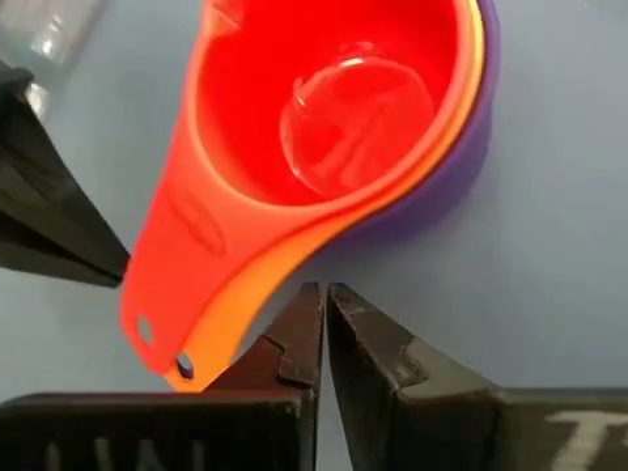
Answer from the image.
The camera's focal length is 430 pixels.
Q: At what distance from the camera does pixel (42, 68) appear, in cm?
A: 22.6 centimeters
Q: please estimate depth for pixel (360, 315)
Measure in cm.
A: 8.4 centimeters
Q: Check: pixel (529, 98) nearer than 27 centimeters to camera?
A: yes
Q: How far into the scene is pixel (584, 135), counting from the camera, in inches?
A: 4.9 inches
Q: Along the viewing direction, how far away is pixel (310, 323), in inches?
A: 3.2 inches
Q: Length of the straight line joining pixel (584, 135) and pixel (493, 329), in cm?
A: 6.1 centimeters
